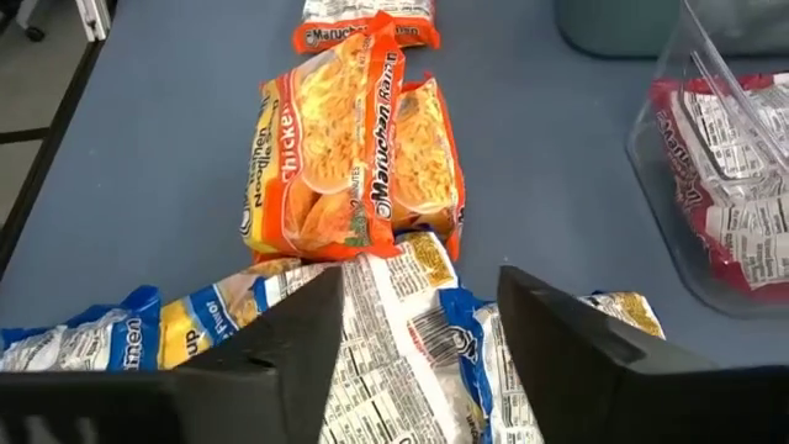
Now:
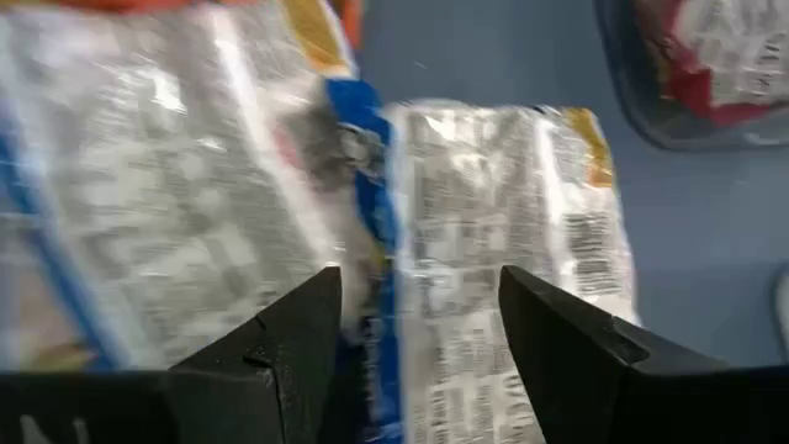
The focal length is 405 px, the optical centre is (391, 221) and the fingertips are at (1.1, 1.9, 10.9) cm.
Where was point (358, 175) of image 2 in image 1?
[463, 358]
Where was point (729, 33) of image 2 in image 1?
[751, 232]
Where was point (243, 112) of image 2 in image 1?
[391, 319]
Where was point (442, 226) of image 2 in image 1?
[522, 395]
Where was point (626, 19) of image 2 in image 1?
[674, 211]
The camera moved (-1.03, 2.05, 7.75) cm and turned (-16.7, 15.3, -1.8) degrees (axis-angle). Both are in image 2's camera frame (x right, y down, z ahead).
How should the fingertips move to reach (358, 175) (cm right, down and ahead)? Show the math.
Same point in image 1: (463, 358)
Lens distortion: small
With the camera's turn undone = (463, 358) rotated by (16.7, -15.3, 1.8) degrees = (350, 234)
Disparity in y = 234 − 175 = 59 px
Pixels from centre = 234 − 221 = 13 px
Depth = (focal length × move down − pixels from centre × move ahead) ÷ disparity = (405 × 2.05 − 13 × 7.75) ÷ 59 = (830.25 − 100.75) ÷ 59 = 729.5 ÷ 59 = 12.4 cm
Right of the camera = (x − centre x) × depth ÷ focal length = (358 − 391) × 12.4 ÷ 405 = -1.0 cm
Down from the camera = (y − centre y) × depth ÷ focal length = (175 − 221) × 12.4 ÷ 405 = -1.4 cm
From the fingertips = (right, down, depth) − fingertips = (-1.0, -1.4, 12.4) − (1.1, 1.9, 10.9) = (-2.1, -3.3, 1.5) cm
Between the fingers? no
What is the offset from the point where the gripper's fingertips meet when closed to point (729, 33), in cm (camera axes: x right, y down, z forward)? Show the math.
Same point in image 1: (751, 232)
Lens distortion: small
With the camera's turn undone = (751, 232) rotated by (16.7, -15.3, 1.8) degrees = (599, 128)
Disparity in x = 599 − 729 = -130 px
Pixels from centre = 599 − 391 = 208 px
Depth = (focal length × move right − pixels from centre × move ahead) ÷ disparity = (405 × (-1.03) − 208 × 7.75) ÷ (-130) = (-417.15 − 1612) ÷ (-130) = -2029.15 ÷ (-130) = 15.6 cm
Right of the camera ≈ 13.2 cm
Down from the camera ≈ -7.3 cm
From the fingertips = (right, down, depth) − fingertips = (13.2, -7.3, 15.6) − (1.1, 1.9, 10.9) = (12.1, -9.2, 4.7) cm
Between the fingers? no
